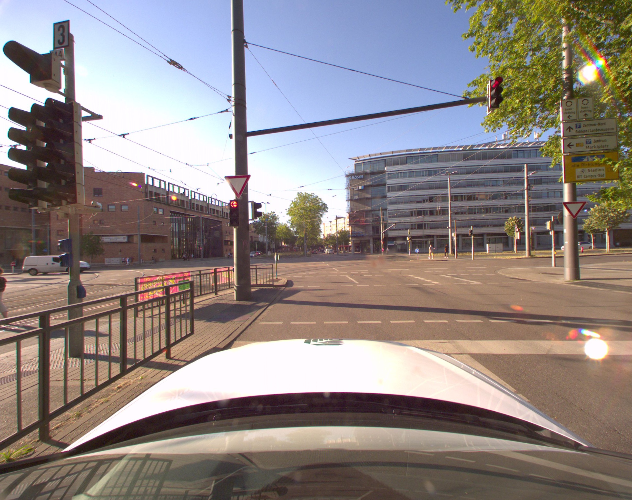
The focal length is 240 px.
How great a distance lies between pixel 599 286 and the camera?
871cm

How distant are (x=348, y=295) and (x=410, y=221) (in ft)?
184

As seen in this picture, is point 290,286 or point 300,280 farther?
point 300,280

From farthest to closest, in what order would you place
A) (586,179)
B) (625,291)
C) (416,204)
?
(416,204), (586,179), (625,291)

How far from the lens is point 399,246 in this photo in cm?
6168

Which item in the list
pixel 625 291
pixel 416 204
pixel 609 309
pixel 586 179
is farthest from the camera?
pixel 416 204

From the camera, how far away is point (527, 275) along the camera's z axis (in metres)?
12.3

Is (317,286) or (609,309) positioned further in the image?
(317,286)

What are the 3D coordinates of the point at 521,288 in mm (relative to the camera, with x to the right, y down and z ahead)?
(7367, 1436, 8671)

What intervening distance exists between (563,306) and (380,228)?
218 feet

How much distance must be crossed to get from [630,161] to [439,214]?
5268 cm

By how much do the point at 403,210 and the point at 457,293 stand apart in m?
54.9

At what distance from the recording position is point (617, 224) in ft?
84.9

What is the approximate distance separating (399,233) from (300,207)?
2728 cm

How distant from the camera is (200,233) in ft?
224

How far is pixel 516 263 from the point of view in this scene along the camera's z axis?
19303mm

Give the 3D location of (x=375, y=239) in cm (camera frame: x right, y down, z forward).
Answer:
(1564, -268, 6752)

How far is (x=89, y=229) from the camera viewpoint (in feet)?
169

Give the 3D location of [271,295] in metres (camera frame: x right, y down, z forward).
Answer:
(-1.69, 1.60, 8.22)

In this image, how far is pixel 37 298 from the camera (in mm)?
9604

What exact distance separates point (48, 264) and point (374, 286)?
105ft

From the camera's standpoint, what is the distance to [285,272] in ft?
56.0

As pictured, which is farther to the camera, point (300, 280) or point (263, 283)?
point (300, 280)
